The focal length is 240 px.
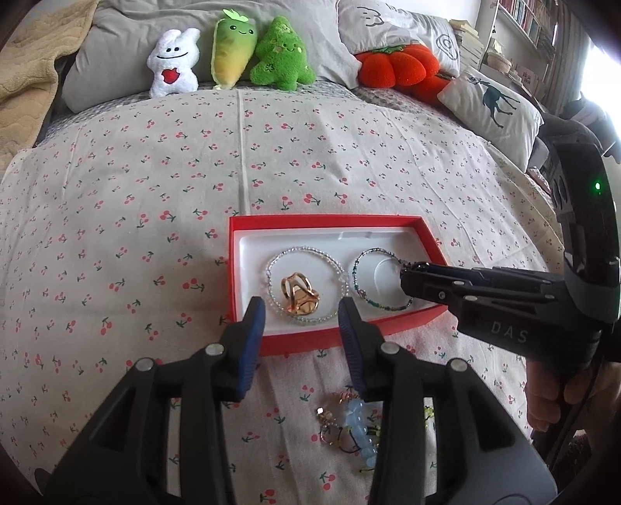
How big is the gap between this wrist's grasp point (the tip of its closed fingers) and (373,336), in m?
0.06

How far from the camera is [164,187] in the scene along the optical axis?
24.1 cm

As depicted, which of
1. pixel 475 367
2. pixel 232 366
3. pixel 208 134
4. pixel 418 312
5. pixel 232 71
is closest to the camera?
pixel 232 366

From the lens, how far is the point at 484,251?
26.9 centimetres

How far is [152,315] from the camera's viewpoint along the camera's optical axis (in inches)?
6.19

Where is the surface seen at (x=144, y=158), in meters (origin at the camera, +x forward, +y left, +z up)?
(0.257, 0.210, 0.116)

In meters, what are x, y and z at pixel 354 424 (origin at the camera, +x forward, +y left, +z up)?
(0.136, -0.040, -0.131)

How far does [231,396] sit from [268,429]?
0.10 meters

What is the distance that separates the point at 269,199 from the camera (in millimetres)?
249

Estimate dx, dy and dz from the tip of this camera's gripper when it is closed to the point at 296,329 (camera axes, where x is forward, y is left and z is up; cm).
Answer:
(1.7, 0.2, -2.0)

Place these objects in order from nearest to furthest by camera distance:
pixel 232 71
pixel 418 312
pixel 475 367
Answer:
pixel 418 312 → pixel 475 367 → pixel 232 71

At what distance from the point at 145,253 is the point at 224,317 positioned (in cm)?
10.2

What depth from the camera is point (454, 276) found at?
0.15m

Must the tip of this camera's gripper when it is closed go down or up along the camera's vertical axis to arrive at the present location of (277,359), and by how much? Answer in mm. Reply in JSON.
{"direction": "down", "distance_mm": 51}

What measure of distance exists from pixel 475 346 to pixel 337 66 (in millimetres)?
740

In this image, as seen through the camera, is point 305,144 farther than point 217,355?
Yes

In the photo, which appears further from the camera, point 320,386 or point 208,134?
point 208,134

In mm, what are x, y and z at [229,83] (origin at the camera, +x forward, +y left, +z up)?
(426, 156, 358)

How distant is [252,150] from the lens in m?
0.30

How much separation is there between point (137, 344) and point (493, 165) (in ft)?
2.37

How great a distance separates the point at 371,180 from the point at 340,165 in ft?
0.16

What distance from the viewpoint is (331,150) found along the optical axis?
1.034 feet

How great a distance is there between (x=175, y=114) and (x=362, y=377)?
388mm

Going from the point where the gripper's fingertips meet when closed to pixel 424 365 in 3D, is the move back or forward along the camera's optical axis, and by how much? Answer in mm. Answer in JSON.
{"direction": "back", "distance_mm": 63}

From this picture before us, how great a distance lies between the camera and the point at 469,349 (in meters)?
0.18

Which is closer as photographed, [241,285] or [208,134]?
[241,285]

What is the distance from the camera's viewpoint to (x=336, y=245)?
0.20 meters
